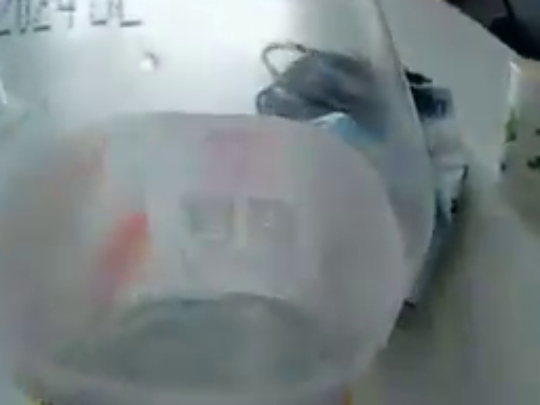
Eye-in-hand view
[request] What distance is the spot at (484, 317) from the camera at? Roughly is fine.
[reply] 7 in
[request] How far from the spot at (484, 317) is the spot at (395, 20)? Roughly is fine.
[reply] 23 in
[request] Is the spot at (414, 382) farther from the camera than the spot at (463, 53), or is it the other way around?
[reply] the spot at (463, 53)
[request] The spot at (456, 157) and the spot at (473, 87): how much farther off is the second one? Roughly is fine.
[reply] 6 in
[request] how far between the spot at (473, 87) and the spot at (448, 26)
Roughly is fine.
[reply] 12 in
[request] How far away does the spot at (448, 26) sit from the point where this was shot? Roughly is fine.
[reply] 26 in
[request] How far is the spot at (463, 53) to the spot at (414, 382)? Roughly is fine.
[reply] 20 in
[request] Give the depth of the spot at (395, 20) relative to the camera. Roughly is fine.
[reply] 26 in
